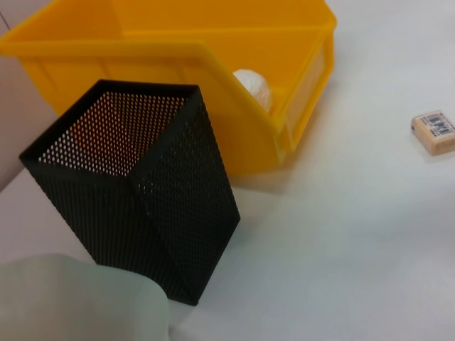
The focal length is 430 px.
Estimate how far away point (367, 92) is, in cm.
37.1
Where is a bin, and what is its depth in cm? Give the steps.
Position in the image: (136, 140)
Opposite edges: (87, 93), (214, 267)
Size in pixels = sqrt((214 - 87)^2 + (267 - 93)^2) = 215 px
Real size ≈ 13.0 cm
Depth = focal length * real size / size in pixels = 430 * 13.0 / 215 = 26.0 cm
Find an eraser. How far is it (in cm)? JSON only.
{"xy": [434, 128], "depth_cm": 30.2}
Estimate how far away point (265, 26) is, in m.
0.37
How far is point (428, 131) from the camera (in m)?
0.30
